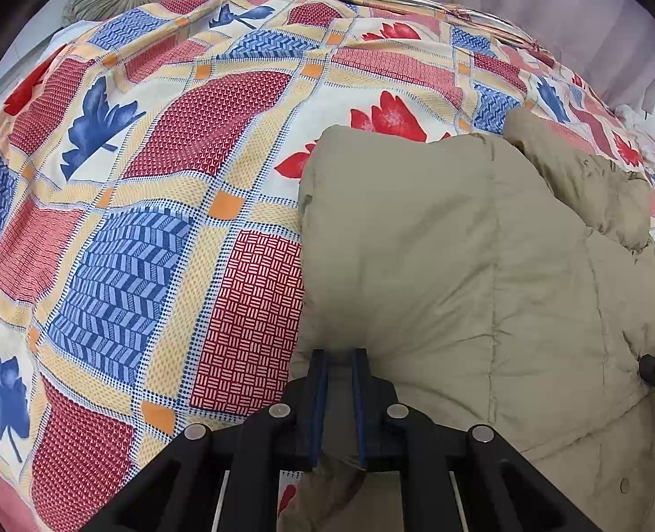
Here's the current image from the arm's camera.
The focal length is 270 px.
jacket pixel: (448, 259)
